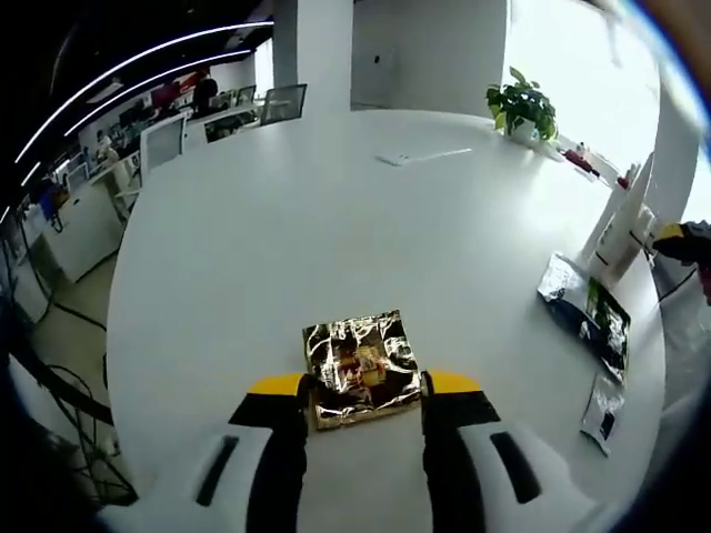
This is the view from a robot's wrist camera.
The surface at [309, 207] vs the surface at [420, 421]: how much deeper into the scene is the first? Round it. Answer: ~15 centimeters
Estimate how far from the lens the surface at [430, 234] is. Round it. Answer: ~22 centimeters
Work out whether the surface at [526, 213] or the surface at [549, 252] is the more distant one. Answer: the surface at [526, 213]
